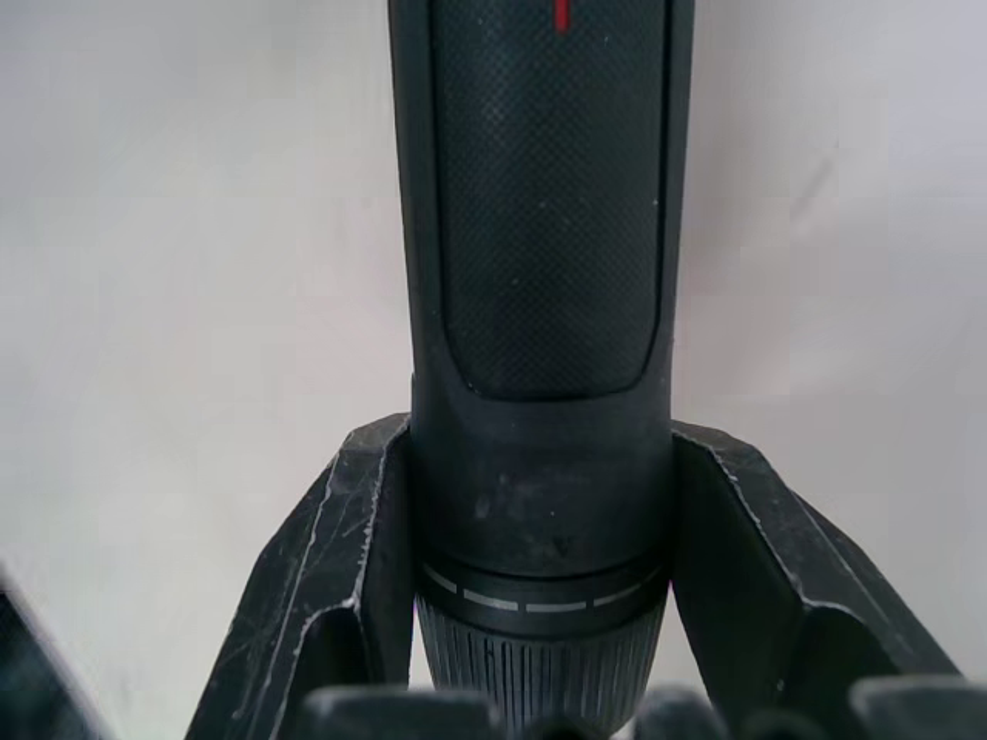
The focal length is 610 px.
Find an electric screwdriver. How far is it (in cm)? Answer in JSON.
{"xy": [543, 108], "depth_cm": 5.9}
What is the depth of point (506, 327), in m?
0.065
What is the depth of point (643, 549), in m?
0.076
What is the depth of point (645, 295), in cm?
6.8
